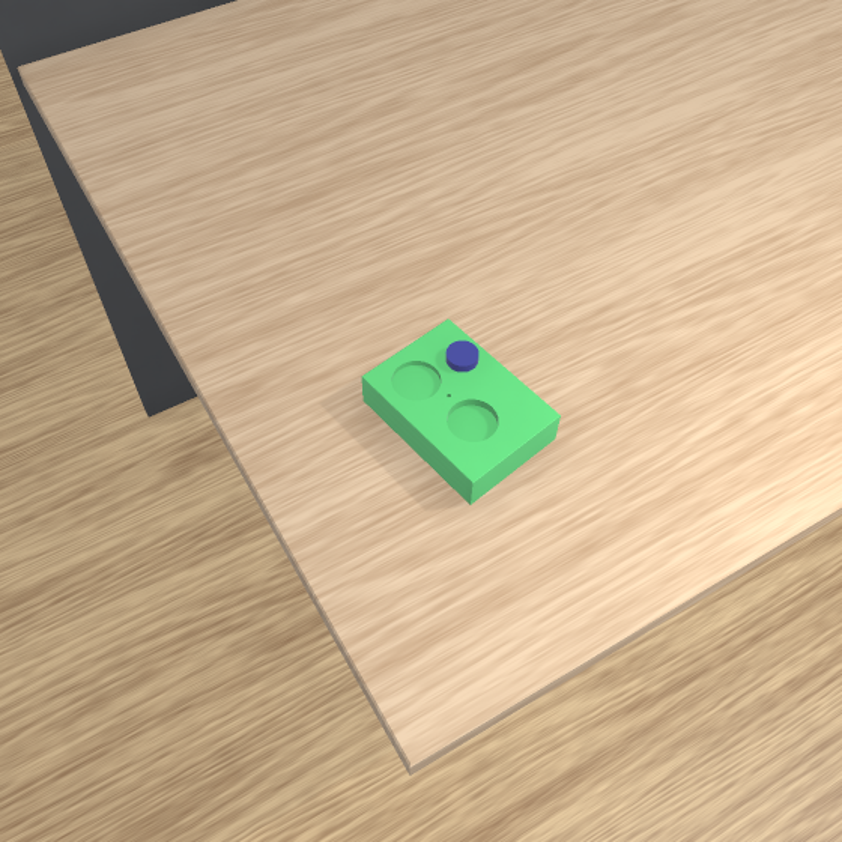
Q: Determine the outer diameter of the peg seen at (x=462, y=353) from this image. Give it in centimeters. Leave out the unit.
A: 3.3
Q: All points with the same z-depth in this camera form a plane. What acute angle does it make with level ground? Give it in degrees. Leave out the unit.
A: 35
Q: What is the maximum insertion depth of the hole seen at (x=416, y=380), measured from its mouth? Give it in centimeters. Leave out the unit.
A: 0.7
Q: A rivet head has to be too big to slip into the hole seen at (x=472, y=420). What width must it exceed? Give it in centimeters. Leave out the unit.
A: 5.0
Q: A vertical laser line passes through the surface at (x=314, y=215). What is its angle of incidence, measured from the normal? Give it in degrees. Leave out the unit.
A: 0
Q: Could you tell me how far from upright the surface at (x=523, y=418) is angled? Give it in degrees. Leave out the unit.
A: 90
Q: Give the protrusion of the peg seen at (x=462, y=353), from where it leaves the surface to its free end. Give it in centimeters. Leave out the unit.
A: 1.0
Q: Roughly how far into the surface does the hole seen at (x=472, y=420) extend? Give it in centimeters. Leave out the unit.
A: 1.0
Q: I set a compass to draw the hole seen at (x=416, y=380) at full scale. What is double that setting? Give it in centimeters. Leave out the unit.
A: 4.9
